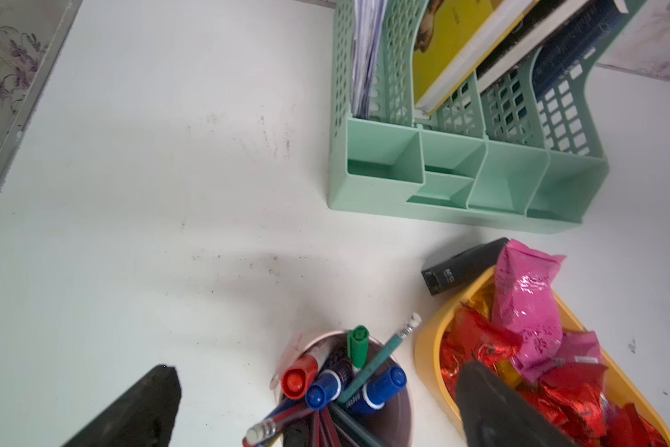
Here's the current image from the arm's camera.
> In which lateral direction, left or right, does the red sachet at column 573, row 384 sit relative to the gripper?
right
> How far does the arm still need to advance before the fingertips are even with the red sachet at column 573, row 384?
9.6 cm
